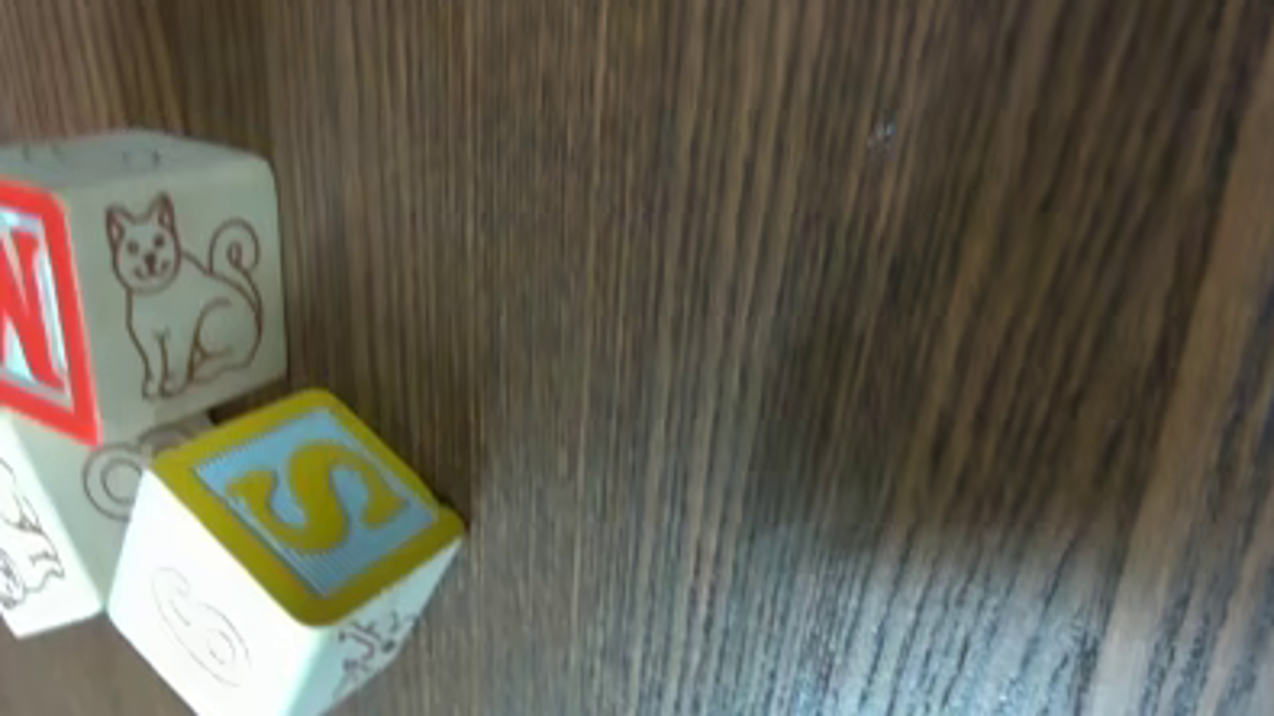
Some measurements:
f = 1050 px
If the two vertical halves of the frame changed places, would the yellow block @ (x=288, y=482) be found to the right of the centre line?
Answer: yes
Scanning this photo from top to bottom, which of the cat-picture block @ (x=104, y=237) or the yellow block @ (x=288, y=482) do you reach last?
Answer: the yellow block
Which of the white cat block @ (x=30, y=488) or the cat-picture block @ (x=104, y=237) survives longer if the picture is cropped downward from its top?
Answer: the white cat block
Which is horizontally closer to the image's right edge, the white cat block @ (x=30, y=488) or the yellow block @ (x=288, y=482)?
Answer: the yellow block
